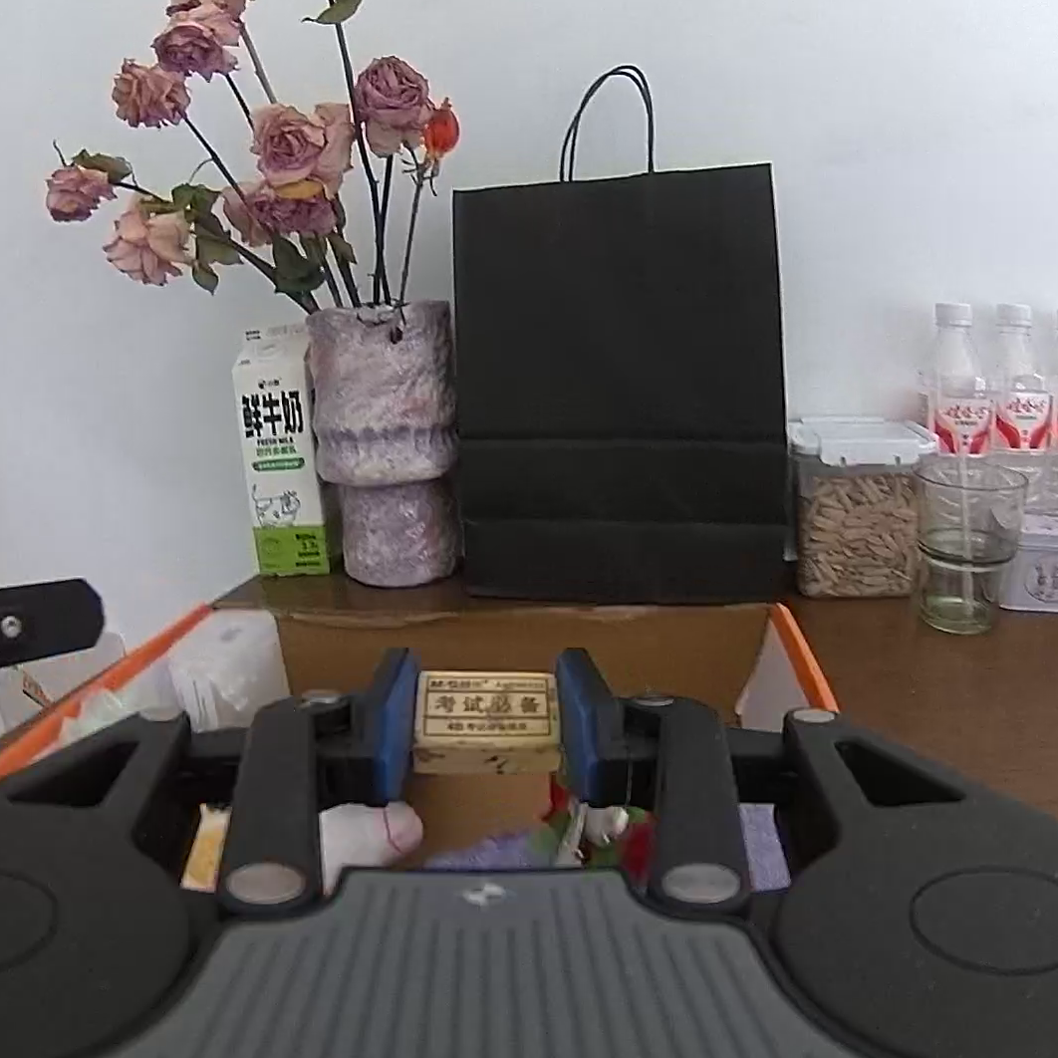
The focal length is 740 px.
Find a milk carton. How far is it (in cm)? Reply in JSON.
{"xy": [279, 459], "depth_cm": 67.1}
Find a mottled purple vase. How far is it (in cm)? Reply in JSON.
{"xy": [392, 439], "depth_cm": 60.6}
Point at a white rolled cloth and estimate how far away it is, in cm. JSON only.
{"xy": [372, 833], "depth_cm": 26.5}
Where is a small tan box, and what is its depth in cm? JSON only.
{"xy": [486, 723], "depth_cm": 11.9}
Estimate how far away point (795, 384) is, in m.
0.605
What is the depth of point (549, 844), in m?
0.238
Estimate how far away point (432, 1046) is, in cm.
3.8
